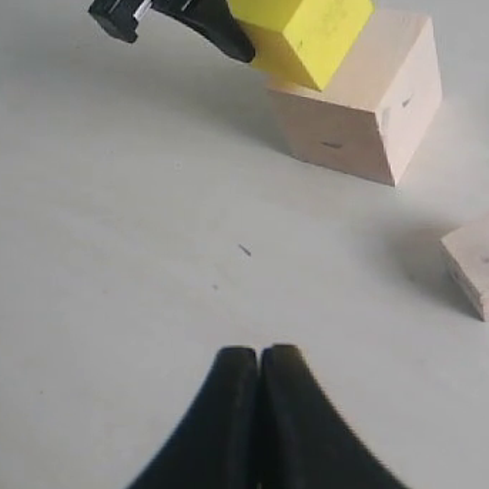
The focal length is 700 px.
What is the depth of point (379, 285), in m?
0.439
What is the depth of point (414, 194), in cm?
46.5
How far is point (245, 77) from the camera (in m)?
0.580
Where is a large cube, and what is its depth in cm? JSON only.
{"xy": [361, 127], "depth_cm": 43.3}
